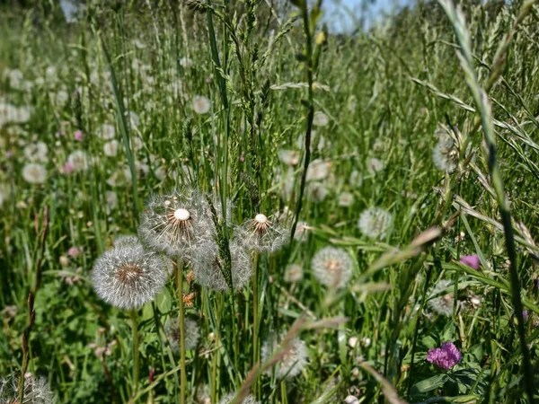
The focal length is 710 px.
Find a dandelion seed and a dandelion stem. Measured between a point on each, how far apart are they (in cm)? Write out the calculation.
Dandelion seed: at (128, 276), depth ≈ 45.3 cm
Dandelion stem: at (135, 351), depth ≈ 46.2 cm
Offset across the image ≈ 5.0 cm
Depth offset = 46.2 − 45.3 = 0.9 cm
Straight-line distance = √(offset across the image² + depth offset²) = √(5.0² + 0.9²) = 5.1 cm
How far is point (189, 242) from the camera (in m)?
0.422
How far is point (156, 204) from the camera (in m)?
0.444
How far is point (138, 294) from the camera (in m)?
0.447
